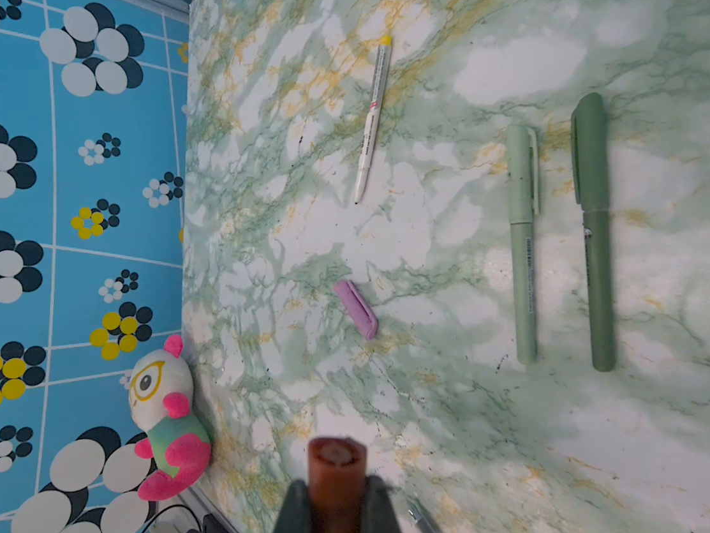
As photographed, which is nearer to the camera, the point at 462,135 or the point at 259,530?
the point at 462,135

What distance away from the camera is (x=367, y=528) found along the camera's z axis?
3.12 inches

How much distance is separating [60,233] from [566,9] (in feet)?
2.262

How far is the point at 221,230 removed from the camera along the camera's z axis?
57.6 cm

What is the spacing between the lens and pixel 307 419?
1.426ft

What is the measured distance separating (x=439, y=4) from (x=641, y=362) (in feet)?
0.847

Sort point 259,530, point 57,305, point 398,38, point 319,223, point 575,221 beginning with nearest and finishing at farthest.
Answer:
point 575,221 → point 398,38 → point 319,223 → point 259,530 → point 57,305

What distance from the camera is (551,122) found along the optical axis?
262mm

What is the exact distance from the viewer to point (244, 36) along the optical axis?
53.1 cm

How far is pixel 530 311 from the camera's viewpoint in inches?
10.37

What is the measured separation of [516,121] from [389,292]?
0.150m

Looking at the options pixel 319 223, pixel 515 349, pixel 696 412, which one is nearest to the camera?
pixel 696 412

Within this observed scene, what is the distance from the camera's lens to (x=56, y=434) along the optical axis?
641mm

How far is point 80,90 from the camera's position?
0.627 metres

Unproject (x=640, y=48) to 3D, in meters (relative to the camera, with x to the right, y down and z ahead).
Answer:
(0.147, -0.107, 0.229)

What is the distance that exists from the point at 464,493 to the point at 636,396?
13.1 centimetres

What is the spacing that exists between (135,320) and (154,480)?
25.7cm

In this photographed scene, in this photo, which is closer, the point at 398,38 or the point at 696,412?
the point at 696,412

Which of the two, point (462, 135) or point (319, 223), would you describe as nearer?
point (462, 135)

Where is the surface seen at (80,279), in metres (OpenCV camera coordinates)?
(-0.435, 0.018, 0.646)

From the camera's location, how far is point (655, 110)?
225 millimetres

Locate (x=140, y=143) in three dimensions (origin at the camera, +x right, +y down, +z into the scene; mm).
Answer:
(-362, -197, 694)

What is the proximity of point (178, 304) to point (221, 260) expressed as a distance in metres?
0.241
